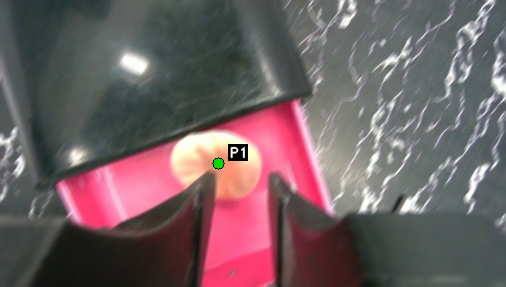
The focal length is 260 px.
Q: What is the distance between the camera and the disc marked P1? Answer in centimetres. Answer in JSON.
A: {"estimate_cm": 17.5}
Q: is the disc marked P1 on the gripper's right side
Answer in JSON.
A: {"estimate": false}
